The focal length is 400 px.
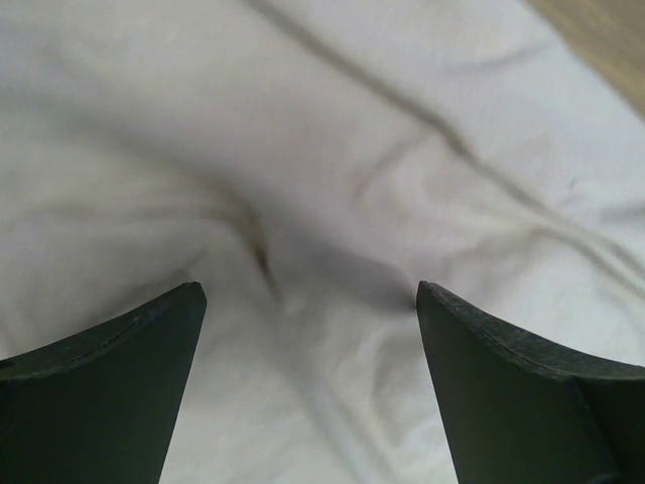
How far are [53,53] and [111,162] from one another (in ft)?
0.123

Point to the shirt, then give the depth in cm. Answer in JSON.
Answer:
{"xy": [383, 122], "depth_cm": 16.3}

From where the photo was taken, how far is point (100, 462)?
0.084 meters

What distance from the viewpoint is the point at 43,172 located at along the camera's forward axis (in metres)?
0.137

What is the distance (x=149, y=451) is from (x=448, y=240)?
14.6 cm

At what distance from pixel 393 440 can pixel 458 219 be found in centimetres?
12.5

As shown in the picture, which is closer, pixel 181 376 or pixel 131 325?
pixel 131 325

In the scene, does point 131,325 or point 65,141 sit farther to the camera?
point 65,141

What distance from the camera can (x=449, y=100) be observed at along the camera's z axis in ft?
0.547

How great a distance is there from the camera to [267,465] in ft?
0.652

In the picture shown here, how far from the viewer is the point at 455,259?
191 millimetres

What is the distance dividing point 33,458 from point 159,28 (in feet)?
0.424

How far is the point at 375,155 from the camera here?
0.166 m

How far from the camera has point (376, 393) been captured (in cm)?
20.3

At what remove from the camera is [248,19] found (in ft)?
0.457

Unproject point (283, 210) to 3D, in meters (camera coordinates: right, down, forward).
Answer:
(-0.017, -0.015, 0.163)

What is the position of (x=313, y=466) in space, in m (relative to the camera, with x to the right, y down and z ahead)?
(-0.006, 0.115, 0.207)
